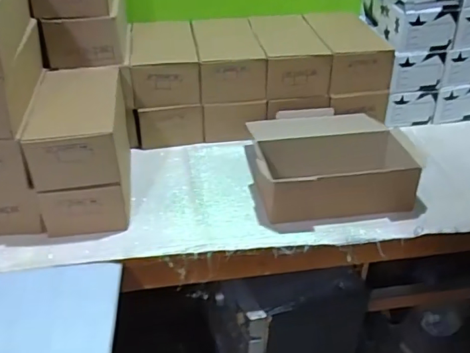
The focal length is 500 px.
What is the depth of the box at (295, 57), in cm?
116.3
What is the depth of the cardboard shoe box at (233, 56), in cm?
115.7
